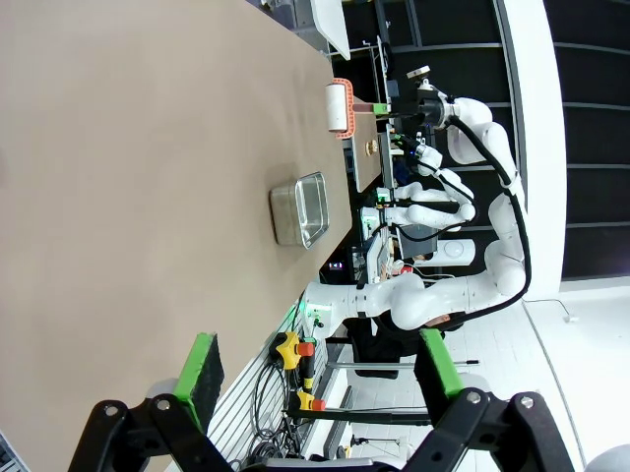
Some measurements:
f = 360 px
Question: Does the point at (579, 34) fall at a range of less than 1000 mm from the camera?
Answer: no

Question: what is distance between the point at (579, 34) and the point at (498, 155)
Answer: 4487 mm

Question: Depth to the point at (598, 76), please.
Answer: The depth is 3150 mm.

